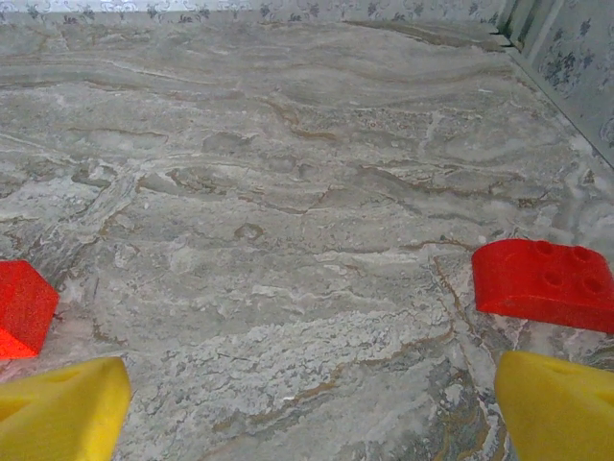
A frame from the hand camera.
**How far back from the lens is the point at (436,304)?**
I'd estimate 17.5 cm.

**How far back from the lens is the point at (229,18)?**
I'd estimate 37.4 cm.

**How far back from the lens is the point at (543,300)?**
I'd estimate 16.0 cm.

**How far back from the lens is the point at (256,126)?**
I'd estimate 25.8 cm.

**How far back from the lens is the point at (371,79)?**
I'd estimate 30.3 cm.

